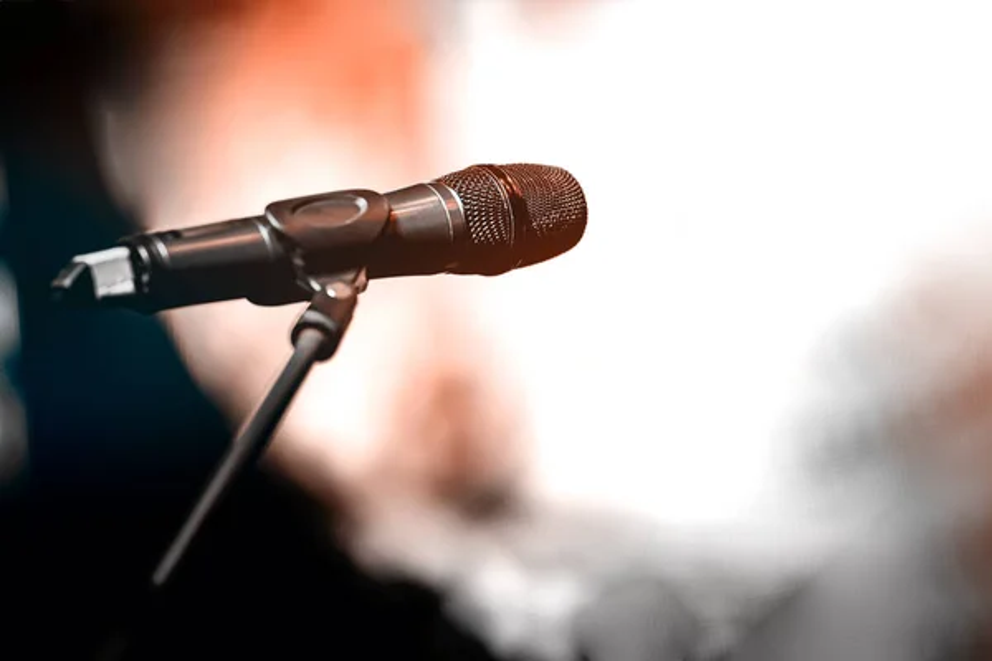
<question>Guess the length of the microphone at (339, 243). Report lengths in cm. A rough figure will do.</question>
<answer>about 23cm</answer>
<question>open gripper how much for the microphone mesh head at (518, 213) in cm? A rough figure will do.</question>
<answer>about 5cm</answer>
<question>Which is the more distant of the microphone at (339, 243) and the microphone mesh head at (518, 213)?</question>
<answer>the microphone mesh head</answer>
